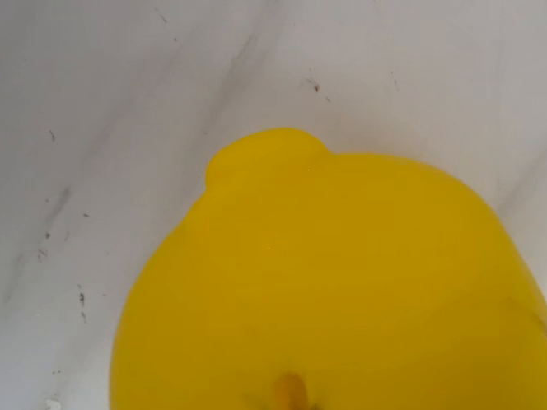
(1) Check whether the distance from the camera to pixel <294, 371> exceeds 5.9 inches.
Solution: No.
(2) Tell me which of pixel <179, 100> and pixel <463, 44> is more distant from the lens.
Solution: Pixel <179, 100>.
(3) Compute the depth of pixel <131, 111> in camera coordinates. Measure in inches. A rough figure will do.
Solution: 7 inches.
(4) Please verify whether the lens is less than 3.1 inches from pixel <128, 206>.
Solution: No.
(5) Camera-to-pixel <30, 207> range in inches? A rough figure will do.
Solution: 8 inches.
(6) Roughly how far is pixel <128, 206> from pixel <463, 44> in the actual scene in inches? A rough figure will do.
Solution: 5 inches.
(7) Is pixel <122, 165> less than 3 inches out from the lens?
Solution: No.
